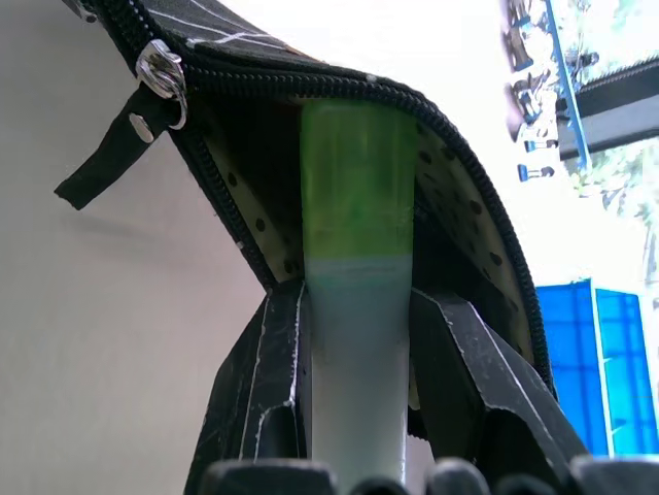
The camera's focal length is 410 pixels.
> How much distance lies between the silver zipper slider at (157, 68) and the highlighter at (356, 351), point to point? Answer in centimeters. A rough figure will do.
roughly 7 centimeters
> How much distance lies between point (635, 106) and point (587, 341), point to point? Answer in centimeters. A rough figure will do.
roughly 65 centimeters
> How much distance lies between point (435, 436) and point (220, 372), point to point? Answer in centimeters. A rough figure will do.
roughly 4 centimeters
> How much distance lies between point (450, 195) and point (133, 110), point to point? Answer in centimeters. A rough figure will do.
roughly 7 centimeters
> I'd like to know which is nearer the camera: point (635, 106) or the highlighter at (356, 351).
the highlighter at (356, 351)
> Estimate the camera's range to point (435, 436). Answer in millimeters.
roughly 72 millimeters
